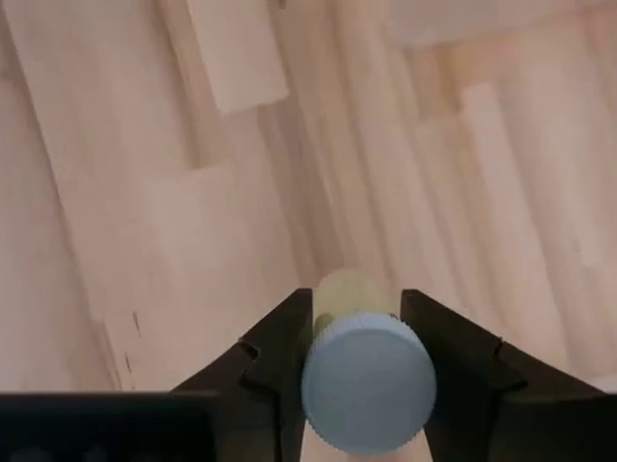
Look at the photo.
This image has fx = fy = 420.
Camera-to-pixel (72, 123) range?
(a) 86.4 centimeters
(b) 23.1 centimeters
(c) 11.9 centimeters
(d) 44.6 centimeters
b
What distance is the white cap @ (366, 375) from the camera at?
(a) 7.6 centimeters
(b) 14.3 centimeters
a
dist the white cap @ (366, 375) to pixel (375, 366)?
0.2 centimeters
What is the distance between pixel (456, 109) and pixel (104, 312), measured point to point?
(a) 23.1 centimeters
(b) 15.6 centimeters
a
